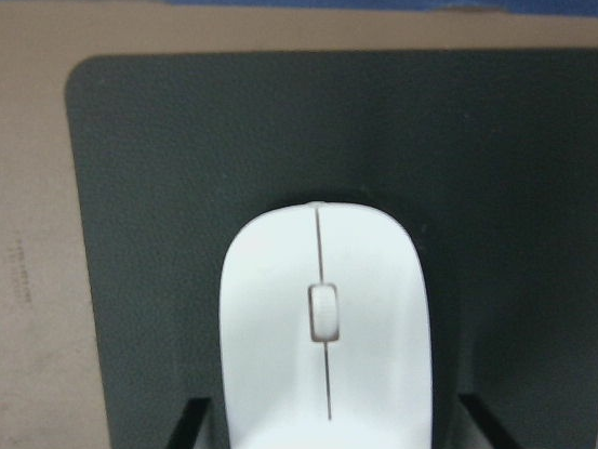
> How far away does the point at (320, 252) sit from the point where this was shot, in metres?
Looks like 0.14 m.
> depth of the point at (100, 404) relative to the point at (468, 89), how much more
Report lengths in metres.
I'd say 0.02 m.
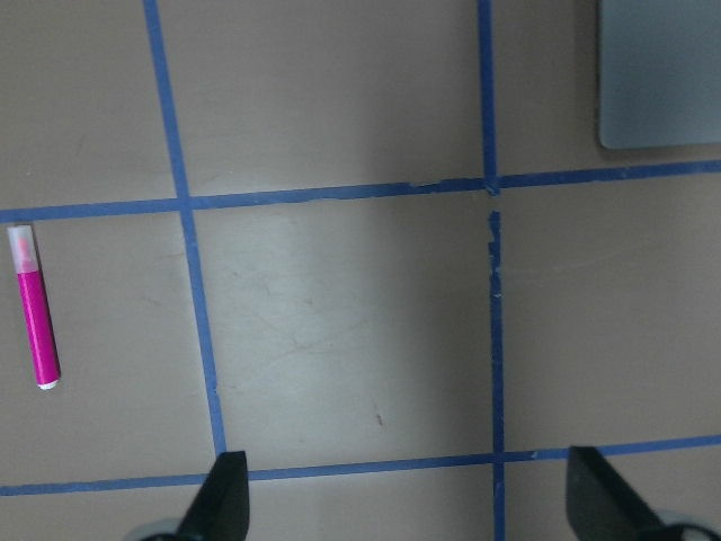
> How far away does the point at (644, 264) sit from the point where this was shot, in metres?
Looks like 0.43 m.
